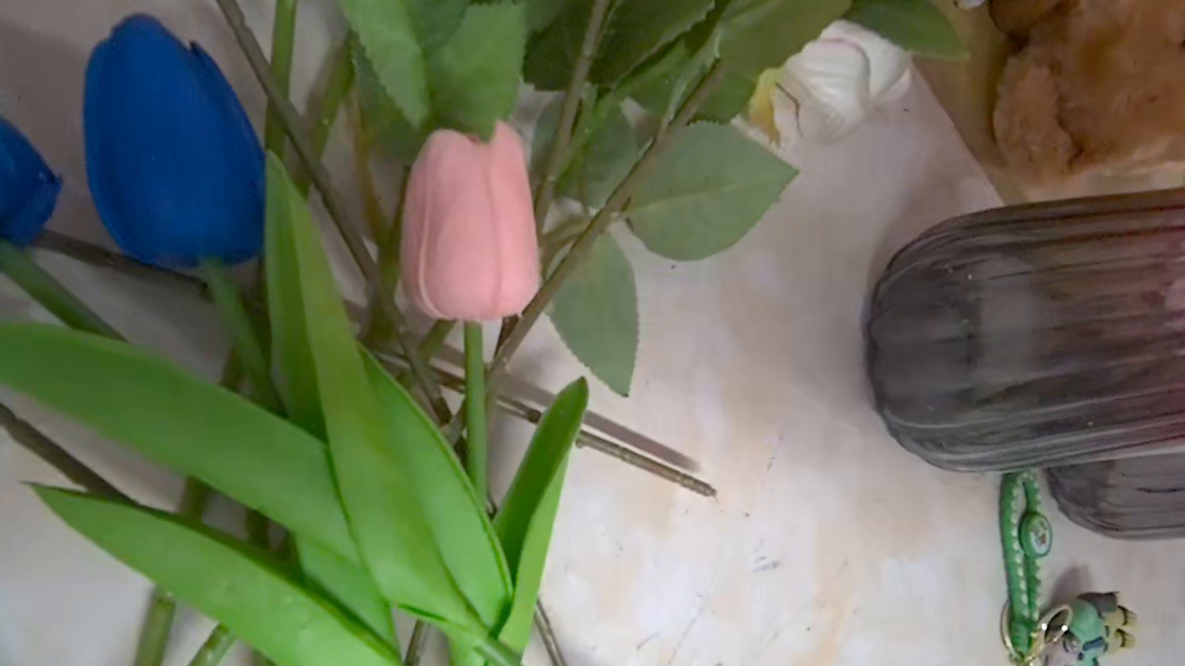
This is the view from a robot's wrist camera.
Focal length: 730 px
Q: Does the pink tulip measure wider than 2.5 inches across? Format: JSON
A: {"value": false}
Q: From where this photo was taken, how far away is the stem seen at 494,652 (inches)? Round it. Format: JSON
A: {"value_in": 7}
